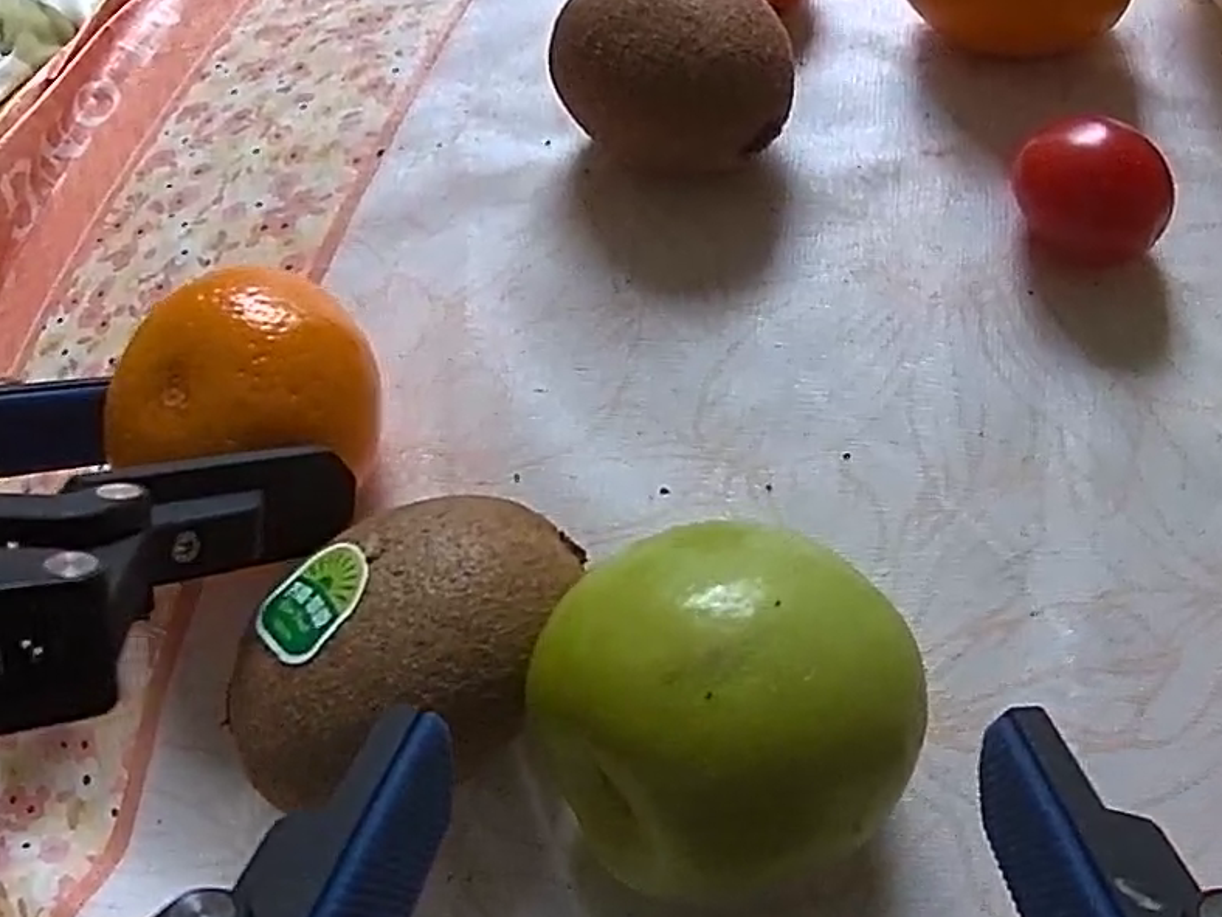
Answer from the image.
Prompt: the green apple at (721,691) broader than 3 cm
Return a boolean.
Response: true

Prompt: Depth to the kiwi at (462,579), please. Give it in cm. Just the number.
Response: 13.8

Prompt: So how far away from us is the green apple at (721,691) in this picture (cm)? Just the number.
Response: 10.2

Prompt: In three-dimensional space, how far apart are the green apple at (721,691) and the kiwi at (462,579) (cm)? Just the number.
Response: 5.3

